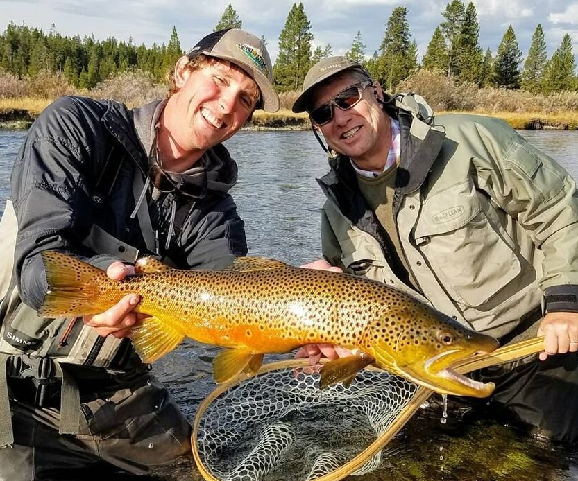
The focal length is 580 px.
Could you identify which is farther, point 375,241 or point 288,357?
point 288,357

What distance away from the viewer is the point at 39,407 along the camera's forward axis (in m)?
2.93

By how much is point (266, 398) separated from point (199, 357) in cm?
98

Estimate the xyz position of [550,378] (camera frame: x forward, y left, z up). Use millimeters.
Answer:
(3608, -1615, -850)

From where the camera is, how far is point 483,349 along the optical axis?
90.6 inches

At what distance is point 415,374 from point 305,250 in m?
5.49

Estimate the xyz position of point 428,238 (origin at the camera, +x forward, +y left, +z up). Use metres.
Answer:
(3.49, -0.84, 0.01)

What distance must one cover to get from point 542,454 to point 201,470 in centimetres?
210

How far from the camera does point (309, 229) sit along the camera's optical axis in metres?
9.10

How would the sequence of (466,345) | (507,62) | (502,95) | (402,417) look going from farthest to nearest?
(507,62) > (502,95) > (402,417) > (466,345)

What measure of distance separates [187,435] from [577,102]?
4993 cm

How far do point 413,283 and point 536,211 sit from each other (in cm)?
86

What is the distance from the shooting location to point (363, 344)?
2.39 m

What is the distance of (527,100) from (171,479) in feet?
165

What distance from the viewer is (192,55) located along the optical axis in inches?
123

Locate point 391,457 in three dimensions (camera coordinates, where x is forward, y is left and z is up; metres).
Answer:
(3.54, -0.62, -1.31)

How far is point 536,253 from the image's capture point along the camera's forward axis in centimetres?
356

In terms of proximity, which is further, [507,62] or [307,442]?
[507,62]

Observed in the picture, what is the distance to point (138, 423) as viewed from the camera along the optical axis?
10.7 feet

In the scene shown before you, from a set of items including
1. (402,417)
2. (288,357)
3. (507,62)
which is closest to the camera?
(402,417)

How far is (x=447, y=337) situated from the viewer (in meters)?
2.30

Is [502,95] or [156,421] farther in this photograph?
[502,95]

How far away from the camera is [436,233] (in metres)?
3.42
